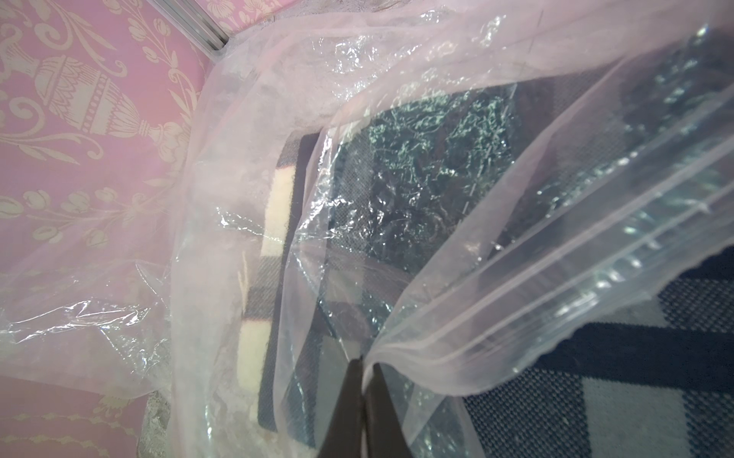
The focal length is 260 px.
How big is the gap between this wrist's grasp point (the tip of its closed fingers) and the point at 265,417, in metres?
0.19

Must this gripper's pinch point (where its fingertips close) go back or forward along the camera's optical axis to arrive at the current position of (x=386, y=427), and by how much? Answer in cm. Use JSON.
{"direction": "back", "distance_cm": 3.1}

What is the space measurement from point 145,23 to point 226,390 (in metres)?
0.50

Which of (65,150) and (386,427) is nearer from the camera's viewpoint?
(386,427)

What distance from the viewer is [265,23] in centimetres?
40.7

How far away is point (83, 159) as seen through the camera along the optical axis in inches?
12.34

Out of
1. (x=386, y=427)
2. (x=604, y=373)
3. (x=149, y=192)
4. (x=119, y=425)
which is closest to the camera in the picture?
(x=386, y=427)

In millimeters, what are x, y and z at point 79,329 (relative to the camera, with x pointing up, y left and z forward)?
(-111, 324, 290)

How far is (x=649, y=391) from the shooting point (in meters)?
0.11

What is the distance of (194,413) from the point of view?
26.5 centimetres

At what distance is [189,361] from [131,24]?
444 millimetres

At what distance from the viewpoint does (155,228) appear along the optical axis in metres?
0.37

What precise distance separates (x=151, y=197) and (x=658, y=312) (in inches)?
20.60

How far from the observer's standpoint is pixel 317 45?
336 millimetres

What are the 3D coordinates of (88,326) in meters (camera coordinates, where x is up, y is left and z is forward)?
(-0.110, 0.319, 0.296)

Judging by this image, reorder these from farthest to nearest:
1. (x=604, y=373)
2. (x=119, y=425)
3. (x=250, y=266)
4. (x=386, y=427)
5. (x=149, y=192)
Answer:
(x=149, y=192), (x=119, y=425), (x=250, y=266), (x=604, y=373), (x=386, y=427)

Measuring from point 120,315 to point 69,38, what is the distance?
1.052 ft

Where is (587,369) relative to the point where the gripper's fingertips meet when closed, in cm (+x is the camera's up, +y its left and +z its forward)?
(-1.3, -10.4, 2.5)

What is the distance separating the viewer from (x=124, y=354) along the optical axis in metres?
0.30

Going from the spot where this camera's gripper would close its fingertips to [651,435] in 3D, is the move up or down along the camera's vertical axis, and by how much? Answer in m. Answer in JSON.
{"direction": "down", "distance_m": 0.031}

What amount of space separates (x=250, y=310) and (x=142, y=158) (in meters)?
0.29

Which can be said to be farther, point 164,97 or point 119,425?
point 164,97

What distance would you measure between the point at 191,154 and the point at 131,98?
0.331ft

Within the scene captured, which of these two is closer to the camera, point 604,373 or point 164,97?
point 604,373

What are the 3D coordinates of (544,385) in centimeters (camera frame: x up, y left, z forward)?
(-7.5, -8.9, 12.7)

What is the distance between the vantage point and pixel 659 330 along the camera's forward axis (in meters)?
0.11

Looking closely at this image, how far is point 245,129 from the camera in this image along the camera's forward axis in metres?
0.35
